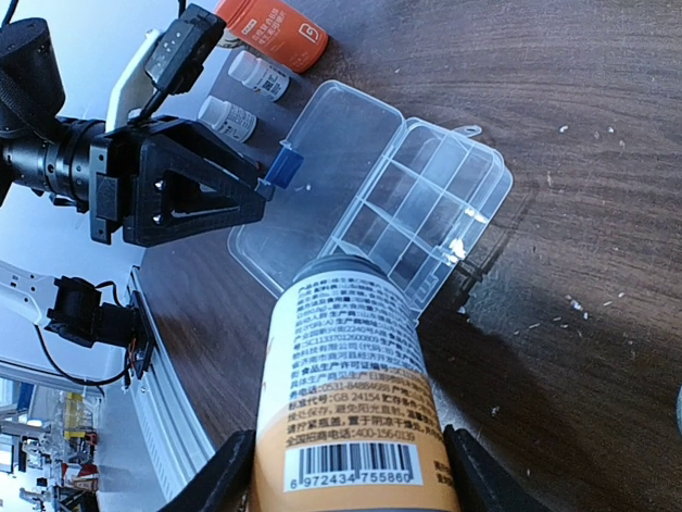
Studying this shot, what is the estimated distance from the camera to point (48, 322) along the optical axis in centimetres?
38.1

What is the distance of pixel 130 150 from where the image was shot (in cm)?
18.3

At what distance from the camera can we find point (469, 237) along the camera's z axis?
15.4 centimetres

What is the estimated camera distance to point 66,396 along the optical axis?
2.316 feet

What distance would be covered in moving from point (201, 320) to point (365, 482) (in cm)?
31.2

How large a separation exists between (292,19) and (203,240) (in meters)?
0.25

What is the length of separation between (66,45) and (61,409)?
864 mm

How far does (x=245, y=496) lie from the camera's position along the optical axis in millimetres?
72

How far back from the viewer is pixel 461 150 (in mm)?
169

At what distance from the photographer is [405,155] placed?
0.20 m

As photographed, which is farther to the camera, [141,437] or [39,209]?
[39,209]

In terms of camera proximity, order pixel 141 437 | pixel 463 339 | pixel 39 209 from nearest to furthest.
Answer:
pixel 463 339
pixel 141 437
pixel 39 209

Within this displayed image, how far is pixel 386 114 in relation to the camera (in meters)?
0.22

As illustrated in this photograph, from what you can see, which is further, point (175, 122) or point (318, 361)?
point (175, 122)

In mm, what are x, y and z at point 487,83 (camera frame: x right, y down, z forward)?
(76, -91, 168)

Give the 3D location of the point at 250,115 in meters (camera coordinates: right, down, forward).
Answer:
(-0.099, -0.152, 0.374)

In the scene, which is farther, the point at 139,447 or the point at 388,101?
the point at 139,447

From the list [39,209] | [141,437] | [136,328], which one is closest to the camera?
[141,437]

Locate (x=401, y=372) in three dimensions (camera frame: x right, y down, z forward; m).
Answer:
(0.015, 0.029, 0.089)

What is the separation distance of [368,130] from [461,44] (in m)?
0.08

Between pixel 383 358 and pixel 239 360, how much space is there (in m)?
0.20

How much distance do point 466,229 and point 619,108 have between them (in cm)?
8.8

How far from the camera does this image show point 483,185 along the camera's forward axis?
15.5 centimetres
